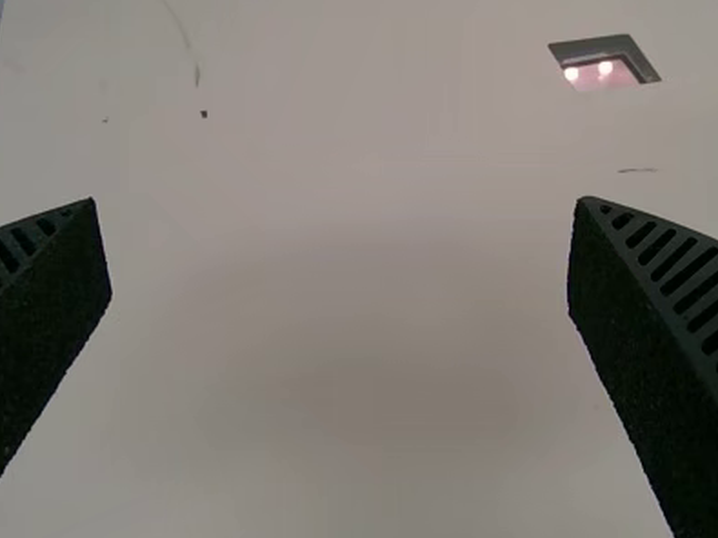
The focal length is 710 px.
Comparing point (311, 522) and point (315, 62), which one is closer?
point (311, 522)

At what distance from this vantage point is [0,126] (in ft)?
1.358

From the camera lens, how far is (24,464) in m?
0.302

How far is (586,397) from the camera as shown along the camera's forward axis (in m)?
0.319

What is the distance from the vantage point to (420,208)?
38.0cm

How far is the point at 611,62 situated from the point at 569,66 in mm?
29

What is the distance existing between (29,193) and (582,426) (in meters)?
0.305

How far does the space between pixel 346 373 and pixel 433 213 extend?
0.103 metres

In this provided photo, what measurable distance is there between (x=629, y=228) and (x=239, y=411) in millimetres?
236

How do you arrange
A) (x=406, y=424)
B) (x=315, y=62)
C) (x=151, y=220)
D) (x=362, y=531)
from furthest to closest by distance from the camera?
(x=315, y=62), (x=151, y=220), (x=406, y=424), (x=362, y=531)

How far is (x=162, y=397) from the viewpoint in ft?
1.046

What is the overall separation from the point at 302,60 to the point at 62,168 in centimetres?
15.9

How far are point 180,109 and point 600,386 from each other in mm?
280

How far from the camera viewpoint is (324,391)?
1.051 feet

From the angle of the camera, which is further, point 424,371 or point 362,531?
point 424,371

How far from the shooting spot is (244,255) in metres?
0.362

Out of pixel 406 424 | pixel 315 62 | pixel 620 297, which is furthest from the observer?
pixel 315 62

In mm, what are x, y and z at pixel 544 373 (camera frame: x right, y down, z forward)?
(85, 47, 326)

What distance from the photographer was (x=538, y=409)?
316 millimetres

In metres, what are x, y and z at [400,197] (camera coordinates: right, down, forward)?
(0.023, -0.039, 0.384)

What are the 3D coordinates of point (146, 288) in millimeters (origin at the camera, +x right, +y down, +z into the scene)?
(-103, 9, 350)

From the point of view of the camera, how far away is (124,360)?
1.080 feet

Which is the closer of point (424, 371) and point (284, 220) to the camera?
point (424, 371)
